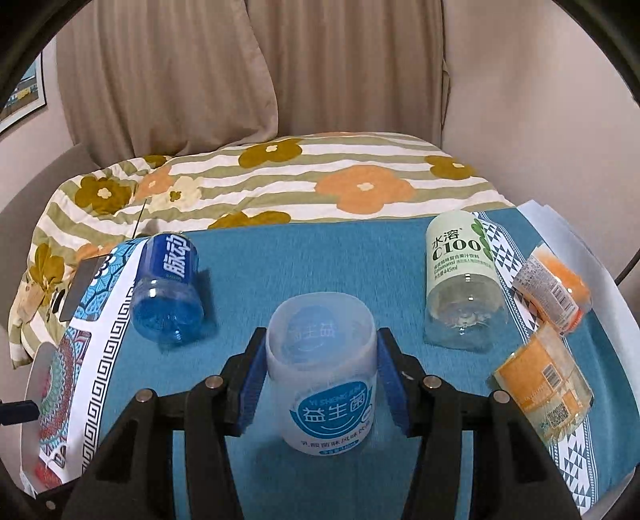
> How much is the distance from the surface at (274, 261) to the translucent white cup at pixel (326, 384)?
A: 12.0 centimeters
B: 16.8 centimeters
B: 16.8 centimeters
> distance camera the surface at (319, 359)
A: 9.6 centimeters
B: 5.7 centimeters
A: 9.6 centimeters
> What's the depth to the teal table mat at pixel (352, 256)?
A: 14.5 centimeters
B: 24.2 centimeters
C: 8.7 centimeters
B: 24.2 centimeters
